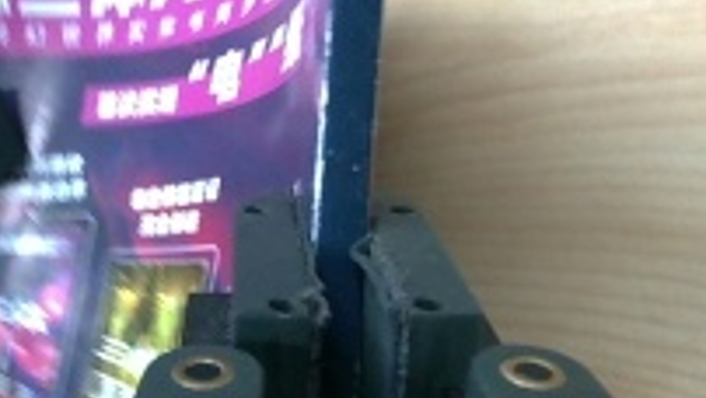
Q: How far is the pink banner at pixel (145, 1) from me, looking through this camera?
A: 18.6 centimetres
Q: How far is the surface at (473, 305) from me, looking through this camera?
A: 8.1 centimetres
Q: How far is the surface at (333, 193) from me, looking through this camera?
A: 9.3 centimetres
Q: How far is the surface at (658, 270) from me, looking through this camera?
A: 17.6 centimetres
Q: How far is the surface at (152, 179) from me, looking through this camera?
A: 17.9 centimetres
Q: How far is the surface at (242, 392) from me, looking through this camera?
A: 6.9 centimetres
